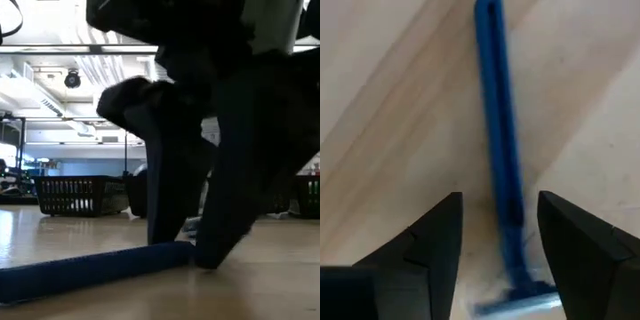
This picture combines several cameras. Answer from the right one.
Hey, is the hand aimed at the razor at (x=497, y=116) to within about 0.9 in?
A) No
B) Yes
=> A) No
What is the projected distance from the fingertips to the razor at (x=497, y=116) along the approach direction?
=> 0.7 cm.
